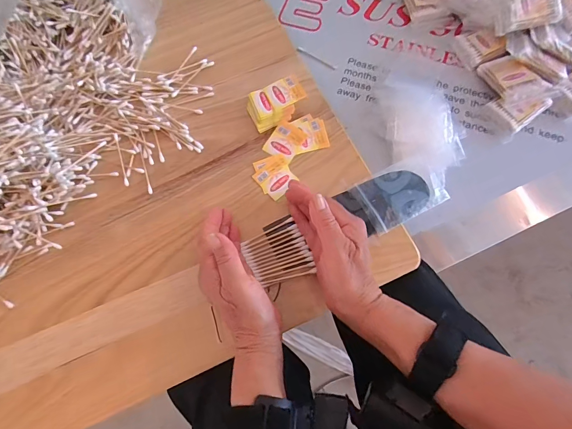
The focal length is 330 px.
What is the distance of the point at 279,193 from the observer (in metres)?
0.40

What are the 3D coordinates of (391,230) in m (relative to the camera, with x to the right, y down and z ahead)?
(0.118, 0.017, 0.383)

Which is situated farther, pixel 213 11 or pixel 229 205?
pixel 213 11

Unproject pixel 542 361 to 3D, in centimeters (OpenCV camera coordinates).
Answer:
(61.3, 35.2, 83.8)

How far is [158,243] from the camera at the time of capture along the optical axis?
0.37m

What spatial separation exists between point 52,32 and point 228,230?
0.37 metres

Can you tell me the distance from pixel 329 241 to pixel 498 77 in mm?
396

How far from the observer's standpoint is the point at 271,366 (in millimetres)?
279

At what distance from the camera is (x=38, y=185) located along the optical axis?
0.35 m

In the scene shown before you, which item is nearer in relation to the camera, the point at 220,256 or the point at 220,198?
the point at 220,256

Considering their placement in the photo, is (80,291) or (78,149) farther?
(78,149)

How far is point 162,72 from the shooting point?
43.1cm

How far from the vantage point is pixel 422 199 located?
1.302ft

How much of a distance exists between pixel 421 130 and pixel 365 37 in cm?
19.3

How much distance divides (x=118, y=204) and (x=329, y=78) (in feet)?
1.16

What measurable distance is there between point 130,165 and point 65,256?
0.418 ft

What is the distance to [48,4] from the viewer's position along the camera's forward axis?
42.4 centimetres

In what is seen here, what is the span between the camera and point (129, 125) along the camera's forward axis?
409 mm

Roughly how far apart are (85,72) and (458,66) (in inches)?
20.50

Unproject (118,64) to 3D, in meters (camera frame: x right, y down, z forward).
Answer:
(-0.224, -0.199, 0.431)

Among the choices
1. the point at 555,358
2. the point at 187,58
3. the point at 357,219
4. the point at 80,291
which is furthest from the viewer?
the point at 555,358

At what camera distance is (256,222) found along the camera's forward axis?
38.6 cm

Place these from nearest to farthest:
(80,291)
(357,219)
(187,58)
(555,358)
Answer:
1. (357,219)
2. (80,291)
3. (187,58)
4. (555,358)
